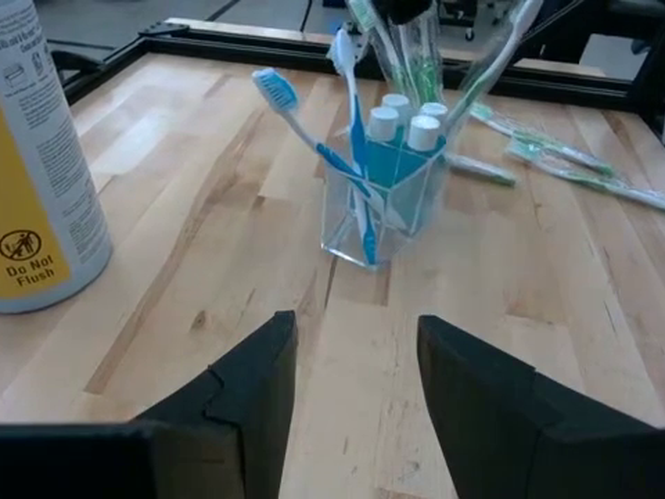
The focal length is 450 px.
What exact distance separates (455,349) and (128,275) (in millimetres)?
307

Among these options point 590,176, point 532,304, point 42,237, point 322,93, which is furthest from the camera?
point 322,93

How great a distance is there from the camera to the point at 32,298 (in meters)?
0.292

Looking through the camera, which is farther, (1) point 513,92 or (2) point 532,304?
(1) point 513,92

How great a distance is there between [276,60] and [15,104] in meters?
0.492

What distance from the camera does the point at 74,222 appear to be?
29.3cm

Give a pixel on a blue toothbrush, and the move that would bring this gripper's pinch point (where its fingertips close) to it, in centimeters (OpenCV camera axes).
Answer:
(277, 92), offset (-4.0, -11.7, 16.5)

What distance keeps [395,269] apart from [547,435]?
306 mm

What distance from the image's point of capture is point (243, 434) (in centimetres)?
6.0

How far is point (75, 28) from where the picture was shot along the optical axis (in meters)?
3.218

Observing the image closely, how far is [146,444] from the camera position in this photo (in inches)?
1.37

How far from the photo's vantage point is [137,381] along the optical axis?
0.271 m

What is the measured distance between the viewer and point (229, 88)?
1.986 ft

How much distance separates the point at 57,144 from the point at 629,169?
556 mm

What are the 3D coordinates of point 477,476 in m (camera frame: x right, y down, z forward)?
(0.025, 0.038, 0.076)

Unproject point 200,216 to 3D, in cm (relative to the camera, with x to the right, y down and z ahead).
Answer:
(-11.7, -2.9, 39.3)

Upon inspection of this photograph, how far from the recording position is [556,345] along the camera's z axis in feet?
1.037

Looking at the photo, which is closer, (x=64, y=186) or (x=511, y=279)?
(x=64, y=186)
